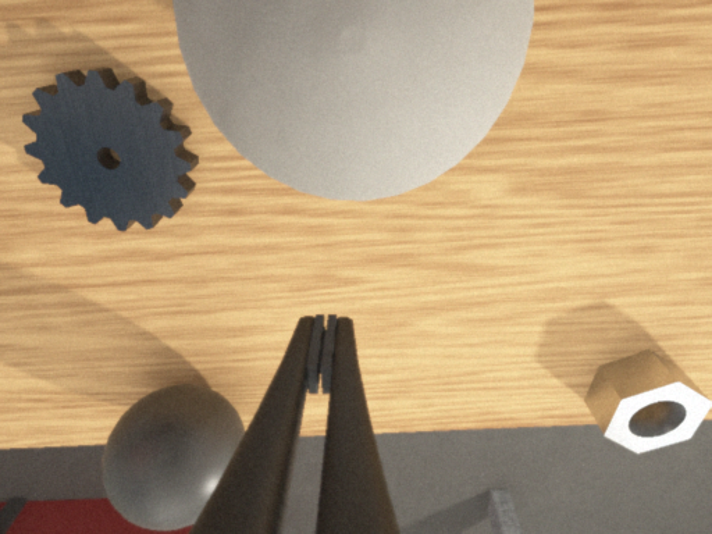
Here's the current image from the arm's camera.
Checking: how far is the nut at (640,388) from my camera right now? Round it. About 0.18 meters.
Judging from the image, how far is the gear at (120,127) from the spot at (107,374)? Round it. About 0.12 meters.
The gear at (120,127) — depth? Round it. About 0.13 meters.
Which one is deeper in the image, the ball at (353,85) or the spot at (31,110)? The spot at (31,110).
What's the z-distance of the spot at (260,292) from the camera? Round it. About 0.18 meters.
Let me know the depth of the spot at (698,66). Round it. About 0.13 meters.
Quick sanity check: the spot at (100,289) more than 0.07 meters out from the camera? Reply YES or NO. YES.
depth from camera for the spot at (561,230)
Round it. About 0.16 meters.
